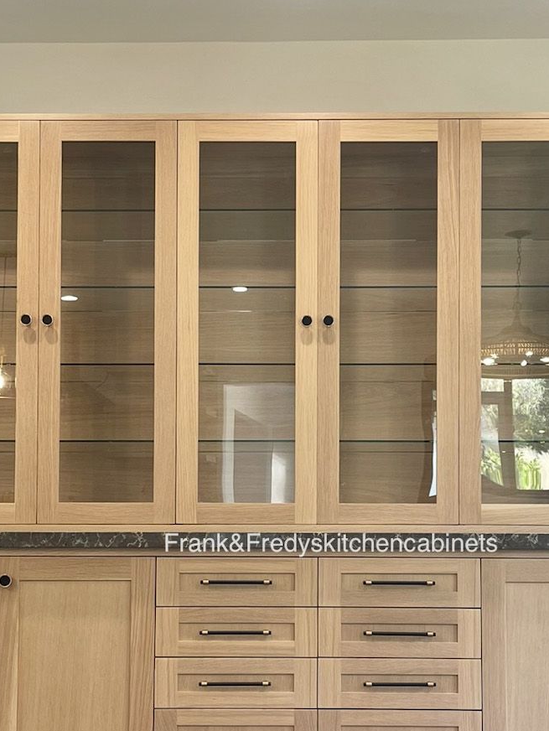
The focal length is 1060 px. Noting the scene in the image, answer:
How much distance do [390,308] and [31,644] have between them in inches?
53.9

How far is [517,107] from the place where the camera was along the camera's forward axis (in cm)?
356

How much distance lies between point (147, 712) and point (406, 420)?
42.6 inches

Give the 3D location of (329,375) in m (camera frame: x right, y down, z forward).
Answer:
(0.16, 0.03, 3.03)

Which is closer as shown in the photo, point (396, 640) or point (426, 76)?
point (396, 640)

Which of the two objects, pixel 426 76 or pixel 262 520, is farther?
pixel 426 76

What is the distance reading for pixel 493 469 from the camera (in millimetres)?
2966

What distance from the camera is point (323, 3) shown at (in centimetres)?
338

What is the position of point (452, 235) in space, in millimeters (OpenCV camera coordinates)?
(506, -363, 3084)

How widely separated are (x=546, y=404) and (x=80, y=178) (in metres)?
1.48

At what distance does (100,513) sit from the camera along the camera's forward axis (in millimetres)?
2971

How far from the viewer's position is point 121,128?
316cm

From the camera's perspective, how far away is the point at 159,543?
2827 millimetres

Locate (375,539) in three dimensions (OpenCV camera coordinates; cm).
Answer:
(27, 47, 283)

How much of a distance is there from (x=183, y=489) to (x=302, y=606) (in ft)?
1.56

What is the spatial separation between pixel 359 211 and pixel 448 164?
0.93ft

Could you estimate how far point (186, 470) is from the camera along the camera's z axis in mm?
2984

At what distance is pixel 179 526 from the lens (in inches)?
116

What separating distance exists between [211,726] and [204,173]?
61.2 inches

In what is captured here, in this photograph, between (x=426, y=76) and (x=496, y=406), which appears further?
(x=426, y=76)

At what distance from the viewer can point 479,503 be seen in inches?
116
